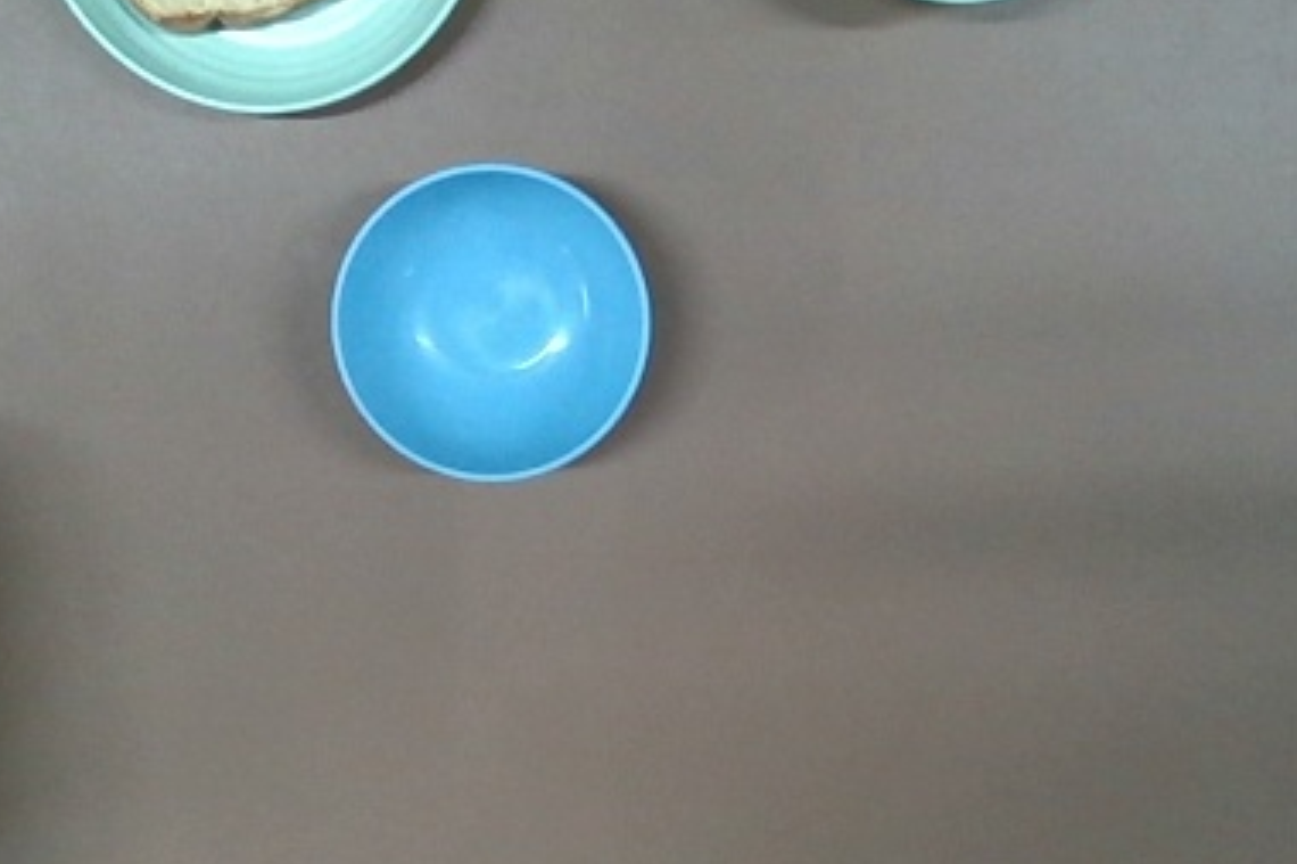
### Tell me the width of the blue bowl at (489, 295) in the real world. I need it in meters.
approx. 0.136 meters

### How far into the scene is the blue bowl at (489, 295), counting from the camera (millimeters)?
approx. 608 millimeters

